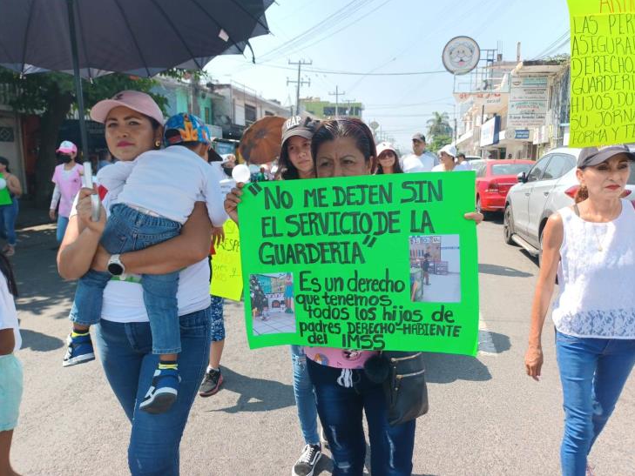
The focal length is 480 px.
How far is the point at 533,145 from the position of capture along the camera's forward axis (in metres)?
30.0

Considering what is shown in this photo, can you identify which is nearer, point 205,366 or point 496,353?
point 205,366

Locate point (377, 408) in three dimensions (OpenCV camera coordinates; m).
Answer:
(0.24, 0.67, 1.88)

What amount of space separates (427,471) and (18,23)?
10.7 feet

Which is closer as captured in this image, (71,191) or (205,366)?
(205,366)

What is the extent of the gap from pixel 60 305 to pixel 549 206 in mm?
6870

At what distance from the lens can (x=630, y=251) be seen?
89.6 inches

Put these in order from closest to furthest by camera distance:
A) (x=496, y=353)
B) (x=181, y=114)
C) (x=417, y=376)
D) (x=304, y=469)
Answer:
(x=417, y=376), (x=181, y=114), (x=304, y=469), (x=496, y=353)

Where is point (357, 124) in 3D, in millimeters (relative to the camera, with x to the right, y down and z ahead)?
(165, -469, 1967)

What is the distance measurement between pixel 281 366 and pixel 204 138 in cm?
255

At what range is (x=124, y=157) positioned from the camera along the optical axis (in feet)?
6.72

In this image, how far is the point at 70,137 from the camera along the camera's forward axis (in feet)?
62.4

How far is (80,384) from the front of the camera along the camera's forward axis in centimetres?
392

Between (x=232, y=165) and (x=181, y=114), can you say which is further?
(x=232, y=165)

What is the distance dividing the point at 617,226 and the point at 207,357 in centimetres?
202

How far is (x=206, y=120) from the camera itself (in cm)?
3666

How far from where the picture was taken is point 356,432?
1983 millimetres

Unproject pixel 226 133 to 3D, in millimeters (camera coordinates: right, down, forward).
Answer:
(-6714, -7750, 35475)

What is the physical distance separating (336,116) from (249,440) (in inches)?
84.8

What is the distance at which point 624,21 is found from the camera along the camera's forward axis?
7.59ft

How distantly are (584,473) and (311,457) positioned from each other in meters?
1.41

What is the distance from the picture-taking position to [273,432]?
126 inches

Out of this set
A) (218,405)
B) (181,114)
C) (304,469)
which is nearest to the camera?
(181,114)
